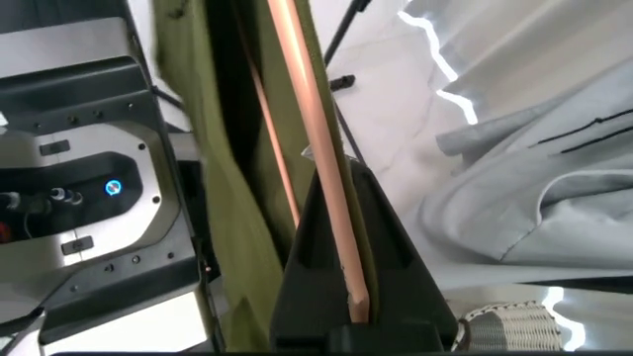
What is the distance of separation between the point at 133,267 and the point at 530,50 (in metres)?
1.303

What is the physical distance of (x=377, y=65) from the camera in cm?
134.3

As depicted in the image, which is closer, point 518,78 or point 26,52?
point 26,52

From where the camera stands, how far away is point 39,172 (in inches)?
12.31

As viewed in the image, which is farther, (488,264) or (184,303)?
(488,264)

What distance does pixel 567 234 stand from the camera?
39.8cm

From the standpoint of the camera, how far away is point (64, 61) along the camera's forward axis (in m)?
0.332

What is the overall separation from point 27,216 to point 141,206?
9.8cm

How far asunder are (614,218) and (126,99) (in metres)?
0.583

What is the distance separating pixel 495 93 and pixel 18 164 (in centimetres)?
142.1

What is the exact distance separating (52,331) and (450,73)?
1498 millimetres

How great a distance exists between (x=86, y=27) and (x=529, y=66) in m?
1.277

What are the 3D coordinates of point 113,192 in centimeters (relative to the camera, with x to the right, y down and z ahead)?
(-21.4, 1.6, 33.3)

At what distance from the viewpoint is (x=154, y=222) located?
32.5 cm

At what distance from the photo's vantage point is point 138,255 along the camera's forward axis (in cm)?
32.9

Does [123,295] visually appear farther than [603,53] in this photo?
No

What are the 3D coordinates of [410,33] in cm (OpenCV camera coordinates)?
(43.2, -65.2, 142.5)

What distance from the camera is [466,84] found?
1.317 metres

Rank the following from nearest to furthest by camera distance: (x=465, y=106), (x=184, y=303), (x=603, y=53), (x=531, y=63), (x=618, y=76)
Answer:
1. (x=184, y=303)
2. (x=618, y=76)
3. (x=603, y=53)
4. (x=531, y=63)
5. (x=465, y=106)

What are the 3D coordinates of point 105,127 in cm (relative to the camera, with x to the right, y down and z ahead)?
(-22.5, -5.4, 33.7)

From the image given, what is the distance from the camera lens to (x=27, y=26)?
1.104 ft

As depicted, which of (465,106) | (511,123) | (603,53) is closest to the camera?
(511,123)

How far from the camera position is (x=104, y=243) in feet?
1.024
